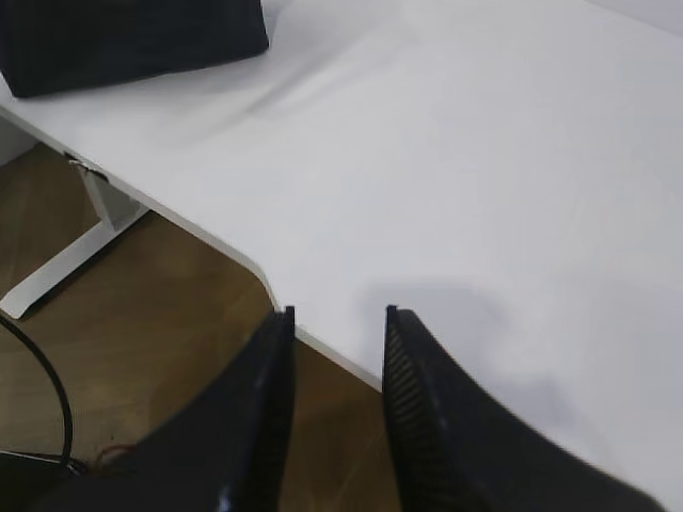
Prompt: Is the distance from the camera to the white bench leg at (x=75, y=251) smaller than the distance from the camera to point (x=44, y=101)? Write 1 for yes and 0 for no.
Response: 0

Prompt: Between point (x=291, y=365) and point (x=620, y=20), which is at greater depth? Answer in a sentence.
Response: Point (x=620, y=20) is further away.

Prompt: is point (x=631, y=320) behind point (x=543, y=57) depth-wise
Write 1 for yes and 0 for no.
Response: 0

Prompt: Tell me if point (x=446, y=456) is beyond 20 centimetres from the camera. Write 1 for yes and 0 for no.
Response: 0

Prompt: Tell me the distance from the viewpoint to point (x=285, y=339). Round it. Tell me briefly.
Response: Roughly 10 centimetres from the viewpoint.

